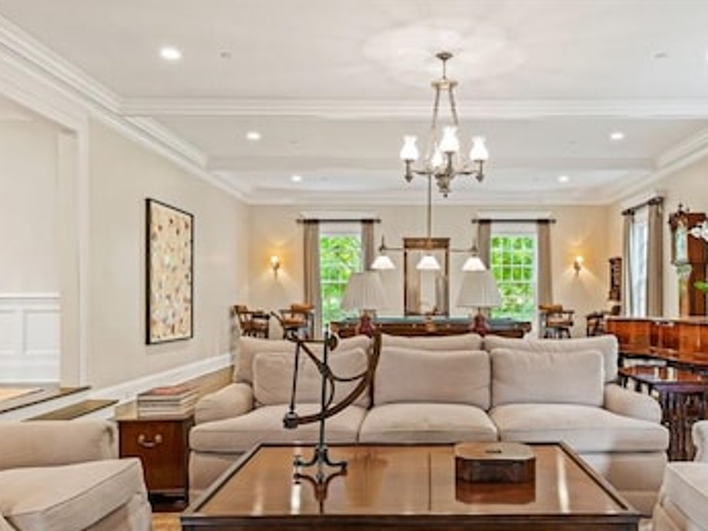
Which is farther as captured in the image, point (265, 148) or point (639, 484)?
point (265, 148)

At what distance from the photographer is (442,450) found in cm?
281

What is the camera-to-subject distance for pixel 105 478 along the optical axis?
2.54 m

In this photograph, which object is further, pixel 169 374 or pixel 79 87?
pixel 169 374

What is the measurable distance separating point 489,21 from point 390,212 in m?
7.48

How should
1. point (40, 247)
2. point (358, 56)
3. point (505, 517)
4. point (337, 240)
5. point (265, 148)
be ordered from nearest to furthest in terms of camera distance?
point (505, 517), point (358, 56), point (40, 247), point (265, 148), point (337, 240)

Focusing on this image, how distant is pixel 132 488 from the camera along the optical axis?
272 cm

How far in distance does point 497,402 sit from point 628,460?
853 millimetres

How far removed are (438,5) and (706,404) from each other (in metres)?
3.06

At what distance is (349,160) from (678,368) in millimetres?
5336

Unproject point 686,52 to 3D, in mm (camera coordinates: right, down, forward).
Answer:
(2425, -1552, 4821)

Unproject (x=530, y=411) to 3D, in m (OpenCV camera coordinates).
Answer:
(0.98, 0.80, 3.63)

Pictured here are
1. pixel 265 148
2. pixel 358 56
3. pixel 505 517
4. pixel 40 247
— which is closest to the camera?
pixel 505 517

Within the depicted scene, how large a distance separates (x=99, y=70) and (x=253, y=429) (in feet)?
11.7

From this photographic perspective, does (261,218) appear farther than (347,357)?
Yes

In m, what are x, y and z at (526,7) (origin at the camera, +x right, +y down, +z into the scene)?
(1.05, -1.56, 4.11)

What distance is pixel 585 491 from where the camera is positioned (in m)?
2.14

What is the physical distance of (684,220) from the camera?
292 inches

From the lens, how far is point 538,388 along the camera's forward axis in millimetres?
3878

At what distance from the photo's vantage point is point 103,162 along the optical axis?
6551 mm

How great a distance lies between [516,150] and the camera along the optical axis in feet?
27.0

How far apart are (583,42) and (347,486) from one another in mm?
3695

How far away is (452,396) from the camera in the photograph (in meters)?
3.93
